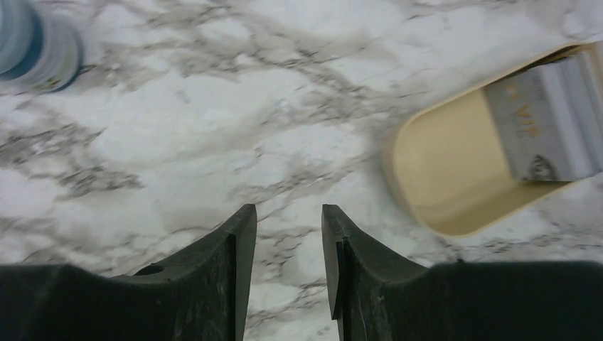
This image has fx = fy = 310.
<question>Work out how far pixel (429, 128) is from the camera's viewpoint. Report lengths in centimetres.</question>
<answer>26.7 centimetres</answer>
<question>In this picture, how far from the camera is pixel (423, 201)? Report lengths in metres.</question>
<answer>0.270 metres</answer>
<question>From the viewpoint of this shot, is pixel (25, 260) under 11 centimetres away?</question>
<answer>Nope</answer>
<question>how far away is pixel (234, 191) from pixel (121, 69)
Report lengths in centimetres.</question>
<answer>13.7 centimetres</answer>
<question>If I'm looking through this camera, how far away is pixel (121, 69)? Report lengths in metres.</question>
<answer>0.254 metres</answer>
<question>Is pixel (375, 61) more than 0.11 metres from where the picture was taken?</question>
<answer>Yep</answer>
